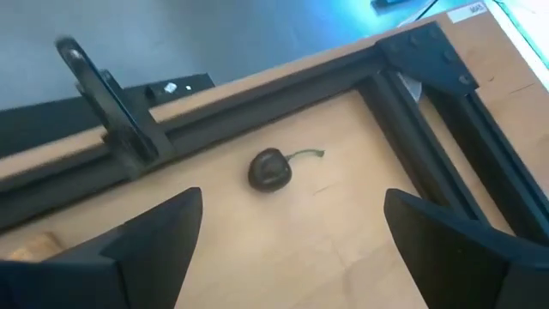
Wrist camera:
Compute the distance from the fingertips to the green stem. Tell me briefly. approx 8.4 cm
